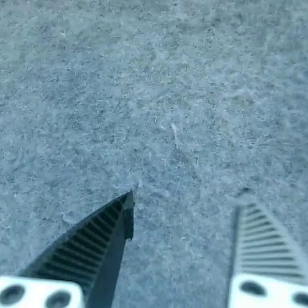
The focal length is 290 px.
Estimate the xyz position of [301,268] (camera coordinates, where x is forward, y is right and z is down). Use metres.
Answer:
(0.080, 0.040, 0.031)

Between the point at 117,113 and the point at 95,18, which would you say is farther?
the point at 95,18

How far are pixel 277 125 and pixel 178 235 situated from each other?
3.23 inches

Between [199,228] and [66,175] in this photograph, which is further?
[66,175]

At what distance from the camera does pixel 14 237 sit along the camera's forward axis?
0.592 feet

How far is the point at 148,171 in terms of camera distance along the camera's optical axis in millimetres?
172

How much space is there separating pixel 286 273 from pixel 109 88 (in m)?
0.153

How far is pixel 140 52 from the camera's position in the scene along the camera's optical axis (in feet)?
0.643

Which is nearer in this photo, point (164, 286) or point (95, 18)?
point (164, 286)

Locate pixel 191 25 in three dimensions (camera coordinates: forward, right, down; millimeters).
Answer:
(193, 25, -85)

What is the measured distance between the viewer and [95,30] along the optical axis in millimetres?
209

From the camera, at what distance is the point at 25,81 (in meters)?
0.211

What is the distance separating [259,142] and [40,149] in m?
0.138

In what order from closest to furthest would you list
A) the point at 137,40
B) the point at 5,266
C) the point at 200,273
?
the point at 200,273 < the point at 5,266 < the point at 137,40

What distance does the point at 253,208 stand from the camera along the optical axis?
10.5cm

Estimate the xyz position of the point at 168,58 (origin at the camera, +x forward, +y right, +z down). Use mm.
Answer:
(190, 9, -62)

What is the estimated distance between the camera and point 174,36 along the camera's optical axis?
0.634ft

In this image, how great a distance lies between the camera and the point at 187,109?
0.583ft

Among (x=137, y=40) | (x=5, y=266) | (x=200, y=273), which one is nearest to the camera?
(x=200, y=273)

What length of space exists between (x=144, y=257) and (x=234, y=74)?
0.392ft

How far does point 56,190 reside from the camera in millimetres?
182

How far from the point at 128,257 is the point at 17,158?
101 millimetres

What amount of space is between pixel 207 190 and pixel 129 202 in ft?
0.175
